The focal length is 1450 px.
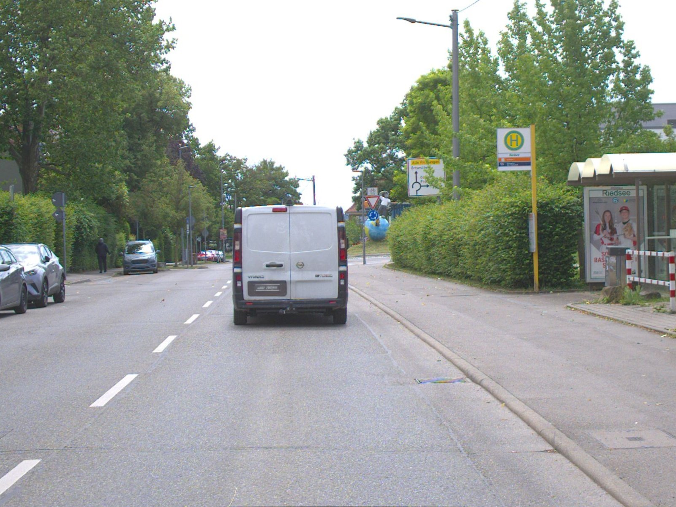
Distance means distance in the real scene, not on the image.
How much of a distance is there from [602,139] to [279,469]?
27.0 metres

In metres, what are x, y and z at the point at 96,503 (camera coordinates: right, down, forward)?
(-1.35, 1.39, 8.06)

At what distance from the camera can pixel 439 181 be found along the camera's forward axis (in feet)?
187

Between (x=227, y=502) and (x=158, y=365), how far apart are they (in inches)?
344

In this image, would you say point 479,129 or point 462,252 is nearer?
point 462,252

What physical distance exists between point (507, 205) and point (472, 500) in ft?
84.0

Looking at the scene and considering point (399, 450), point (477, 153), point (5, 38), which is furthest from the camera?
point (5, 38)

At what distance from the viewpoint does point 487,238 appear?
3444 centimetres

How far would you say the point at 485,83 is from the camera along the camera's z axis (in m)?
52.3

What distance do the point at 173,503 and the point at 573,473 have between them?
2.58 m

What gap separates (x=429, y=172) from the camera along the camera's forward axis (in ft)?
187

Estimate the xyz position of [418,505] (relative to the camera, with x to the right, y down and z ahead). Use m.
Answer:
(0.46, 1.42, 8.18)

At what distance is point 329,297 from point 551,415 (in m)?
10.8

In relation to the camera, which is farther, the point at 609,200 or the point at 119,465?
the point at 609,200

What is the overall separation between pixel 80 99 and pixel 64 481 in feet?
233

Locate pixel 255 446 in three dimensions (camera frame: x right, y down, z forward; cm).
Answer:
(-59, 136, 1032)

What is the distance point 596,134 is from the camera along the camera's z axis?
35109 millimetres

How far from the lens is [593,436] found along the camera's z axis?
415 inches

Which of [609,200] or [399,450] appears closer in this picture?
[399,450]

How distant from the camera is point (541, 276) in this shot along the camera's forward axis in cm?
3152

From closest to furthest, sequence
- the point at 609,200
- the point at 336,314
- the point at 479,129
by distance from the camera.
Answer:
1. the point at 336,314
2. the point at 609,200
3. the point at 479,129

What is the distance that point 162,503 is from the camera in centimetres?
820

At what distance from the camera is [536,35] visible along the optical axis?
44358 millimetres
